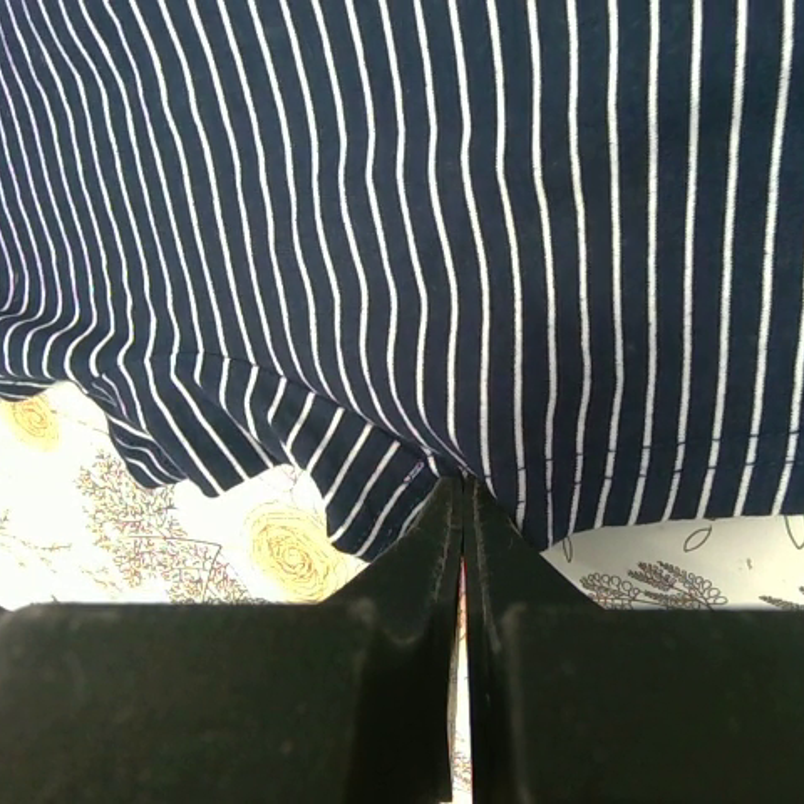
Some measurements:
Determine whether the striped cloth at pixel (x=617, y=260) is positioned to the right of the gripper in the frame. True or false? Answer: True.
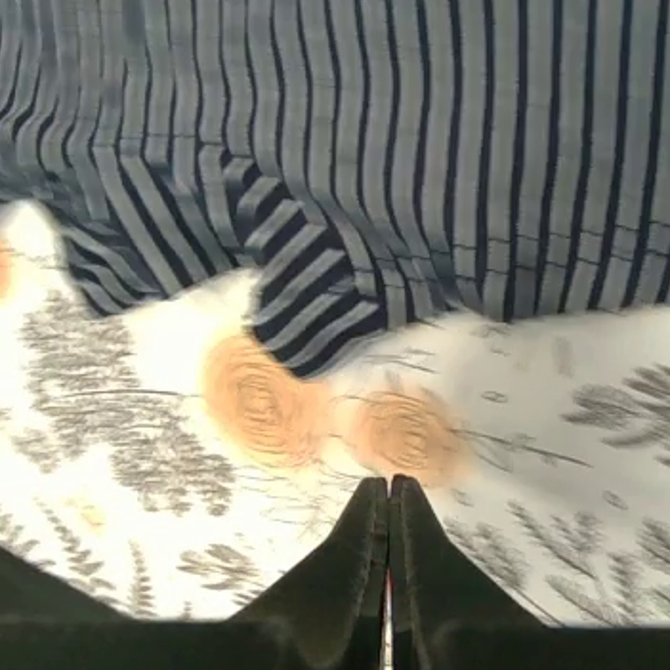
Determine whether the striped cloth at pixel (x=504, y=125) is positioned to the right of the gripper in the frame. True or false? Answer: True.
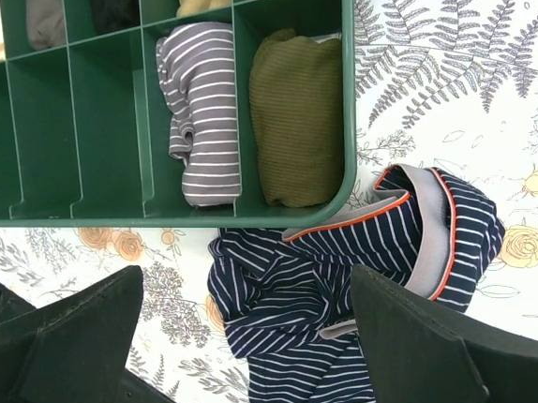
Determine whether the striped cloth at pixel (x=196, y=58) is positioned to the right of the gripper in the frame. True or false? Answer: False.
